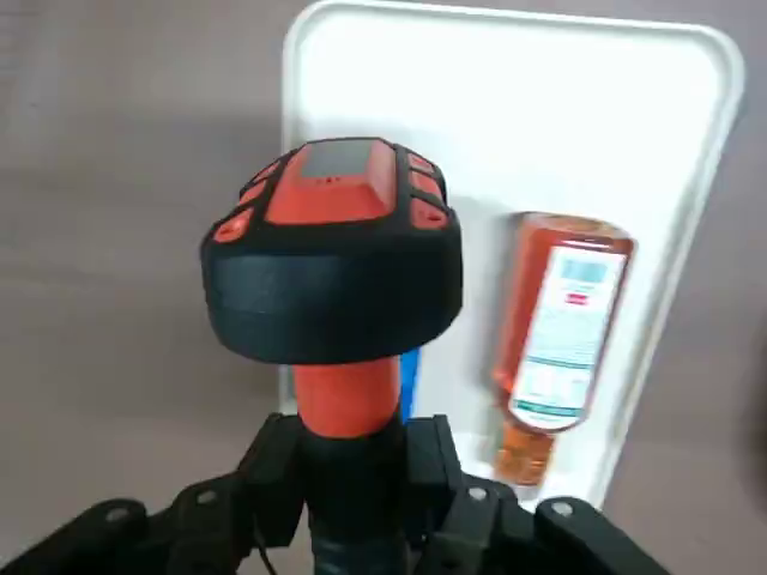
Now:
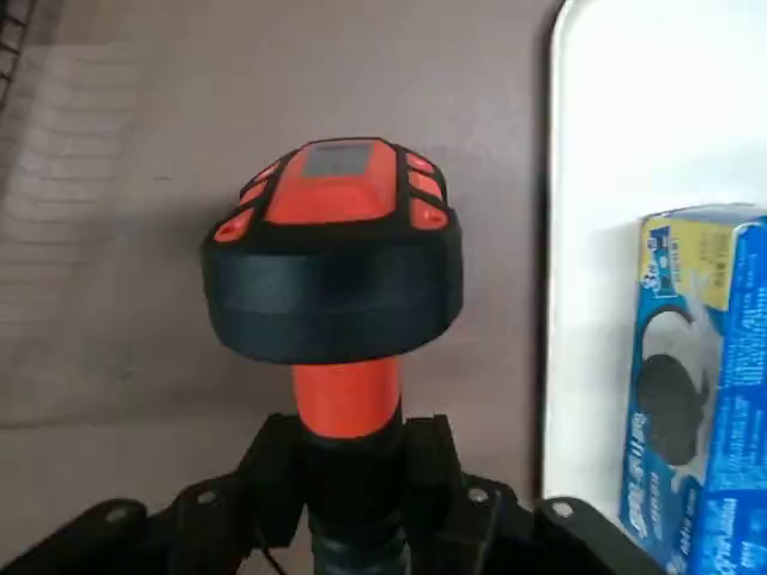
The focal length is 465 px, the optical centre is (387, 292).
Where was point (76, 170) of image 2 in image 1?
out of view
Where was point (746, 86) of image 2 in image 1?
[430, 103]
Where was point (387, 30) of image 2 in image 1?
[184, 22]
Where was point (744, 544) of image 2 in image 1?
hidden
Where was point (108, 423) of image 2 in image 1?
[2, 275]
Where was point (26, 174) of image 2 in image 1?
out of view
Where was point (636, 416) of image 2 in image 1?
hidden
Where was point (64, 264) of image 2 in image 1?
out of view
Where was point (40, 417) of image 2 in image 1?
out of view
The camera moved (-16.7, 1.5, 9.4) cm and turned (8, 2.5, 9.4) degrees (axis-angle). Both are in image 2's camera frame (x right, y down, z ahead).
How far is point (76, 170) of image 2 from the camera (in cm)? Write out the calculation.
Same point in image 1: out of view, so can't triangulate
Depth by eye ≈ 23.9 cm
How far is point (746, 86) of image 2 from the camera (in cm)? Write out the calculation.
Same point in image 1: (430, 103)
Lens distortion: small
Without the rotation = (430, 103) rotated by (-8, -2.5, -9.4) degrees = (383, 172)
Parallax in x = 383 - 746 = -363 px
Pixels from centre = 383 - 387 = -4 px
Depth = (focal length * move right - pixels from centre * move ahead) / parallax = (465 * (-16.7) - (-4) * 9.4) / (-363) = (-7765.5 - (-37.6)) / (-363) = -7727.9 / (-363) = 21.3 cm
